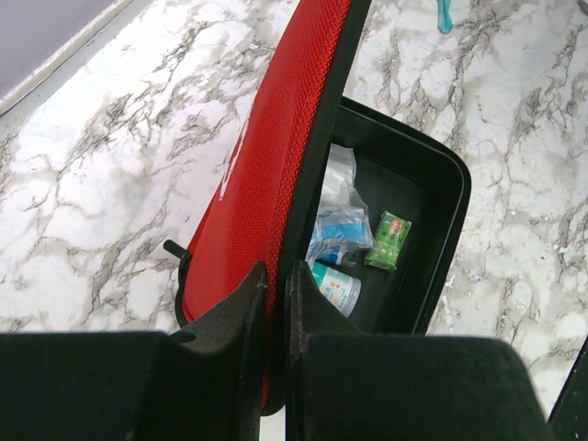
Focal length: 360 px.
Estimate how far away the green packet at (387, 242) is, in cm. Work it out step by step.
Physical span: about 6.1 cm
Opposite edges: (378, 266), (398, 217)
Apparent span = sqrt((398 - 378)^2 + (266 - 217)^2) = 53 px
Distance from the camera = focal length * physical span / apparent span = 360 * 6.1 / 53 = 41.4 cm
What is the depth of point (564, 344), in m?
0.430
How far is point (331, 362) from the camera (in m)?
0.033
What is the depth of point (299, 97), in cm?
13.3
